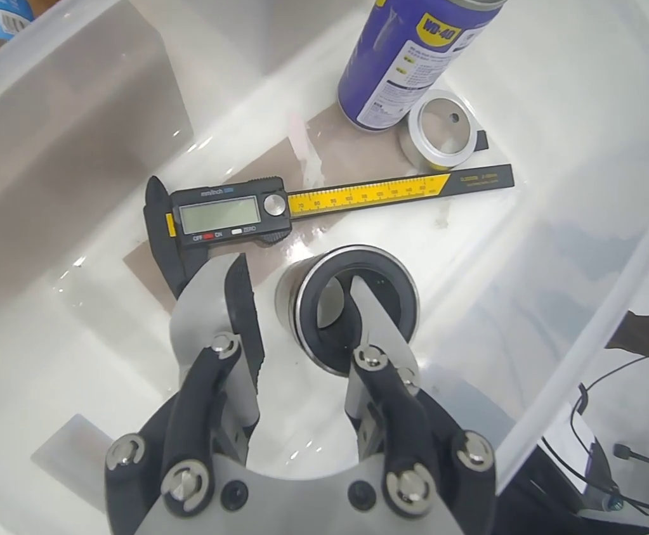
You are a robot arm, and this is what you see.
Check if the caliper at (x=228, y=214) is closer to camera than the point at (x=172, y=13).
no
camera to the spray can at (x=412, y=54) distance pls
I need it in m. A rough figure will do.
~0.13 m
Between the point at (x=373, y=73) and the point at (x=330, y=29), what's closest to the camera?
the point at (x=373, y=73)
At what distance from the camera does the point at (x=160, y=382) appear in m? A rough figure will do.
~0.16 m
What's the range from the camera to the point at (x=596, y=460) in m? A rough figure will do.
~0.69 m
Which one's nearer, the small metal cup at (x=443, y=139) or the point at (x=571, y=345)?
the point at (x=571, y=345)
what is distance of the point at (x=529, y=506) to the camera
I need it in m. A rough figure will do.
~0.60 m
